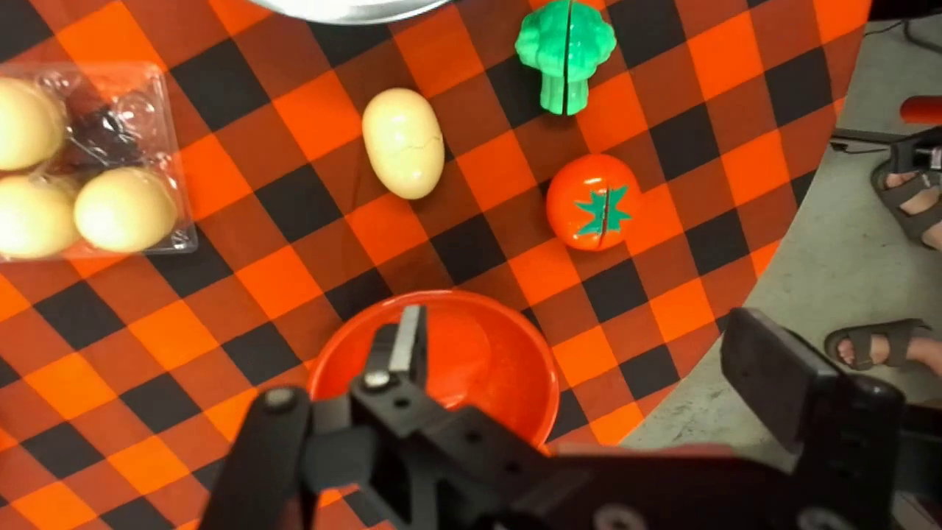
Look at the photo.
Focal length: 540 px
To stack the egg at x=403, y=140 on top of the green broccoli, which way across the picture must the egg at x=403, y=140 be moved, right or left?
A: left B: right
-> B
If the egg at x=403, y=140 tows the tomato at x=593, y=196 behind it, which way is the pair heading in the image, right or left?
A: right B: left
-> B
